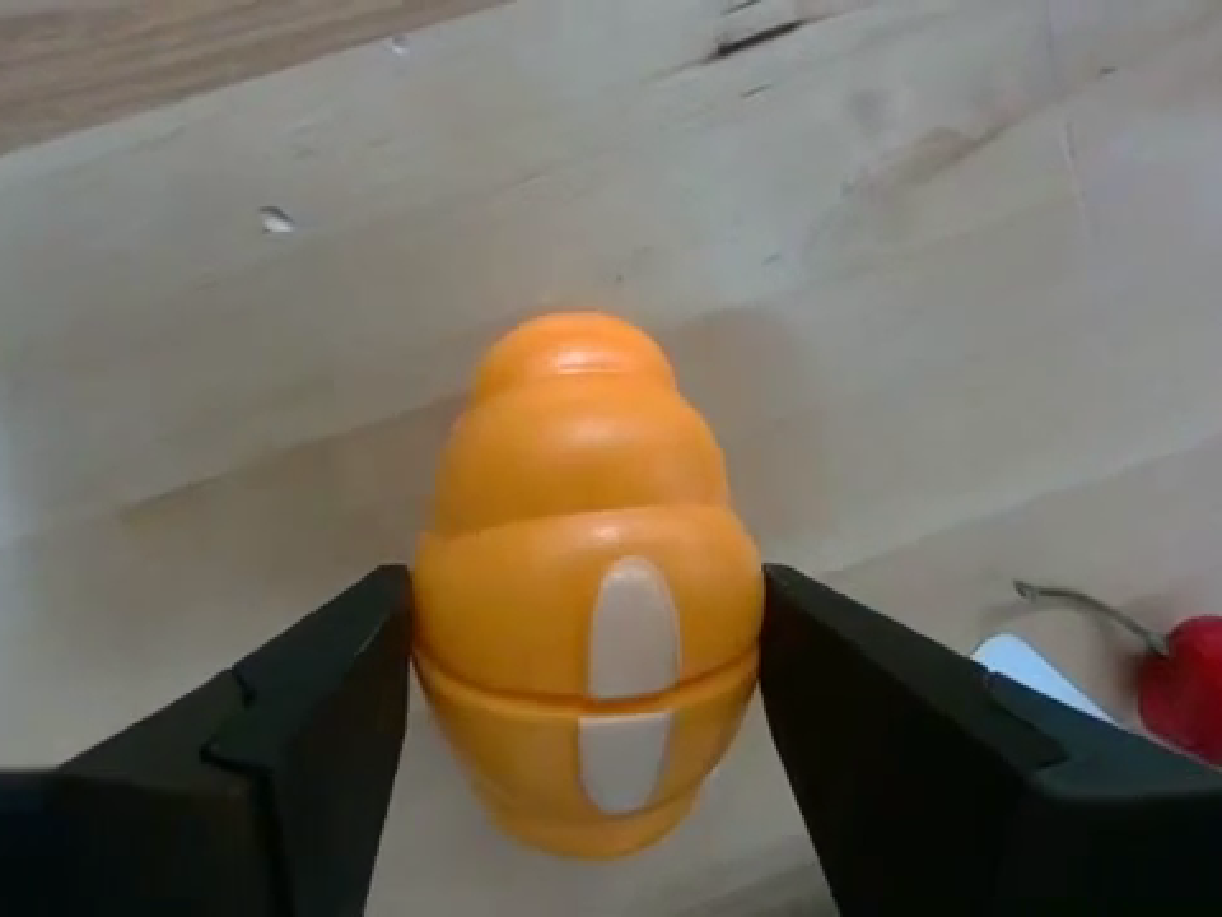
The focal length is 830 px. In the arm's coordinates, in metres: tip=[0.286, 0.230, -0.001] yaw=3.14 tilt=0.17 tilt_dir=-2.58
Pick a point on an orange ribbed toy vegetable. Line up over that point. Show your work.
Orange ribbed toy vegetable: at (586, 561)
Where the gripper would land: (598, 610)
Gap right in the picture: about -0.006 m
Gap up in the picture: about 0.014 m
Picture right, in the arm's axes = (cos(yaw), sin(yaw)) = (cos(3.14), sin(3.14)) = (-1.000, 0.002)
Picture up, in the arm's axes = (-sin(yaw), cos(yaw)) = (-0.002, -1.000)
Move = gap right * picture right + gap up * picture up = -0.006 * (-1.000, 0.002) + 0.014 * (-0.002, -1.000) = (0.006, -0.014) m
Goal = tip + move = (0.286, 0.230) + (0.006, -0.014) = (0.292, 0.216) m
Distance to move = sqrt(0.006^2 + (-0.014)^2) = 0.015 m
Lined up to begin with (within 0.02 m)? 0.015 < 0.02, so yes
